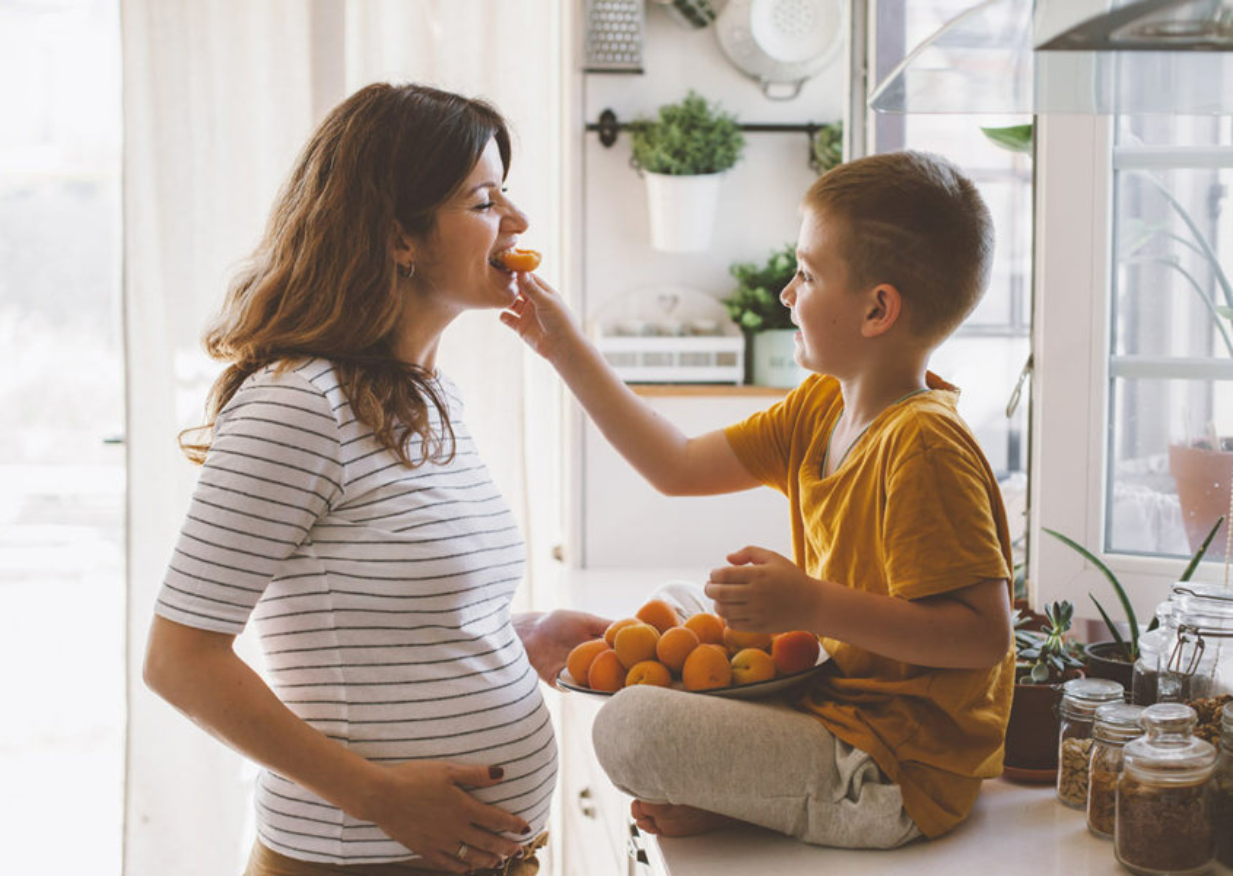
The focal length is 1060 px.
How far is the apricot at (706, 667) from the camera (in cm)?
106.5
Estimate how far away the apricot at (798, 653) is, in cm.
107.8
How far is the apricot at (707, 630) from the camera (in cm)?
115.4
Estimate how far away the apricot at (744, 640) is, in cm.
112.8
